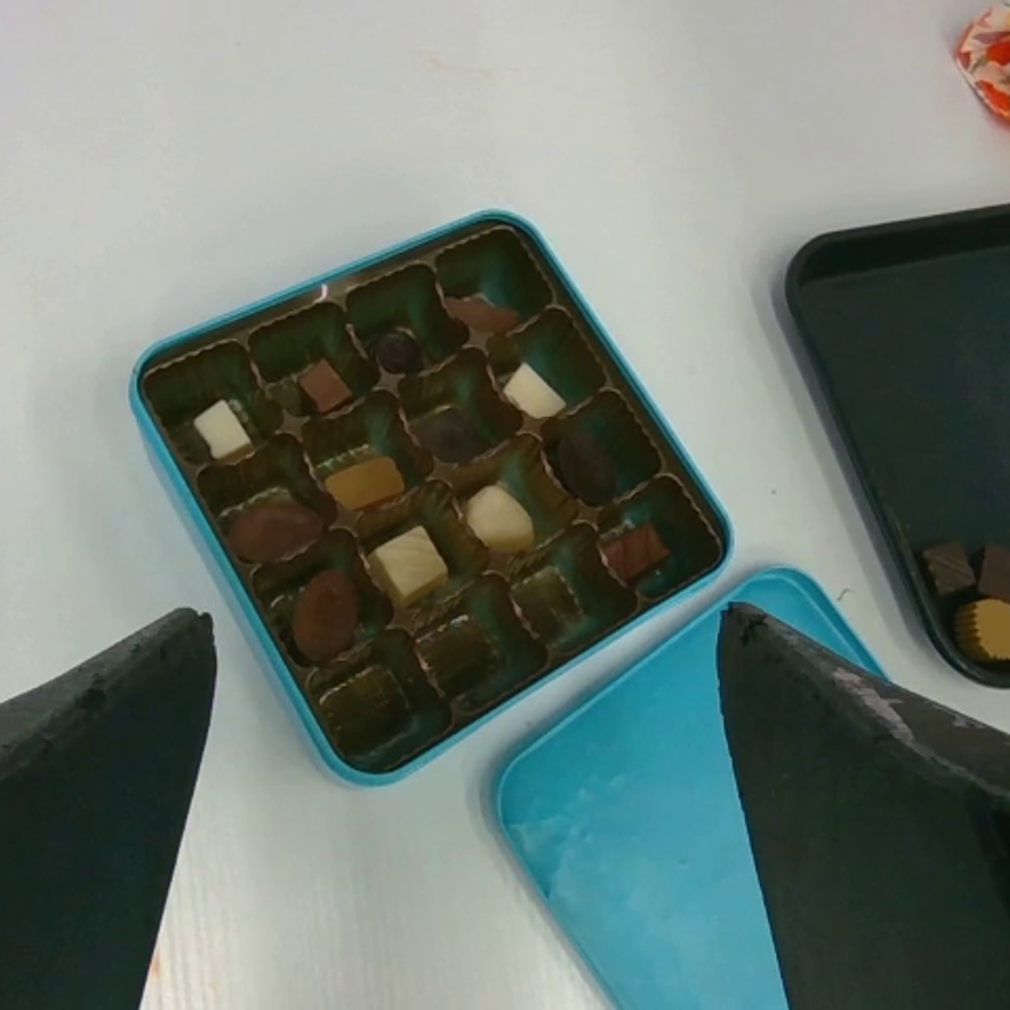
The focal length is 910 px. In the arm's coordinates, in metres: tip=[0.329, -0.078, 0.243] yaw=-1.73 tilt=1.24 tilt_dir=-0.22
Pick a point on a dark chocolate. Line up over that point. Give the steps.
Dark chocolate: at (1008, 569)
Where the gripper would land: (366, 748)
Gap right in the picture ≈ 0.303 m
Gap up in the picture ≈ 0.087 m
Picture right, in the arm's axes = (cos(yaw), sin(yaw)) = (cos(-1.73), sin(-1.73)) = (-0.159, -0.987)
Picture up, in the arm's axes = (-sin(yaw), cos(yaw)) = (0.987, -0.159)
Move = gap right × picture right + gap up × picture up = 0.303 × (-0.159, -0.987) + 0.087 × (0.987, -0.159) = (0.038, -0.313) m
Target = tip + move = (0.329, -0.078) + (0.038, -0.313) = (0.367, -0.391) m
Distance to move = √(0.038² + (-0.313)²) = 0.315 m
Lined up already (within 0.02 m)? 0.315 ≥ 0.02, so no
